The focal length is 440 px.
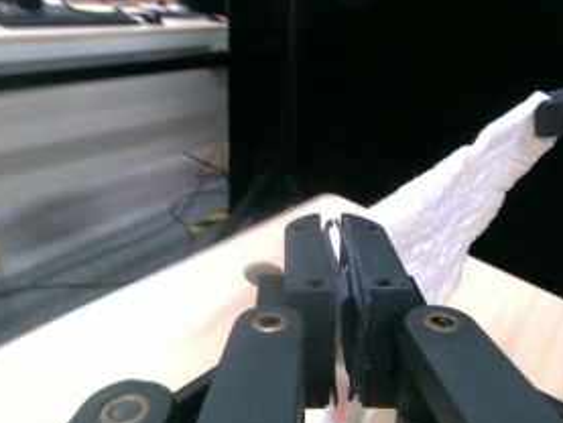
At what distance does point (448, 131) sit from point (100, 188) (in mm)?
1522

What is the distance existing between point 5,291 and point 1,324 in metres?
0.145

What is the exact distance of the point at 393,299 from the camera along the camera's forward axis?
2.99 inches

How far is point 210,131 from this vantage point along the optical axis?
1966mm

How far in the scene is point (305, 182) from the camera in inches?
57.01

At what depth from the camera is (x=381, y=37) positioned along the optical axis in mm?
1121

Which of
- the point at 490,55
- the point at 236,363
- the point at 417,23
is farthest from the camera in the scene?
the point at 417,23

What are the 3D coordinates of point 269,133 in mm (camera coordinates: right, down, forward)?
(-40, -258, 1472)

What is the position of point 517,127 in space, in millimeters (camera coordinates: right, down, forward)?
(148, -53, 274)

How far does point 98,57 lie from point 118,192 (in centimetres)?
78.4

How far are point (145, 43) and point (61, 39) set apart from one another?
0.812ft

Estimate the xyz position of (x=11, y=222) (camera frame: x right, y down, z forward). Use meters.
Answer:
(-1.022, 0.043, 1.677)

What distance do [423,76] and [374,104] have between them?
15.5cm

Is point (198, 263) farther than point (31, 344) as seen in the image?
Yes

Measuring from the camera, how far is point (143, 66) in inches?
52.40

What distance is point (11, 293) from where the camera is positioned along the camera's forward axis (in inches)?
53.34

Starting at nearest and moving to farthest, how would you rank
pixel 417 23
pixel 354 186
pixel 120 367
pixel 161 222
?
1. pixel 120 367
2. pixel 417 23
3. pixel 354 186
4. pixel 161 222

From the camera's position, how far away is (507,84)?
95.6 cm

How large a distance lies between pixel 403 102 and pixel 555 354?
2.628 ft

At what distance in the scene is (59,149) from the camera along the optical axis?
1451 millimetres

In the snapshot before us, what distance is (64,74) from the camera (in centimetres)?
117.0

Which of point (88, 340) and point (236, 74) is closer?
point (88, 340)
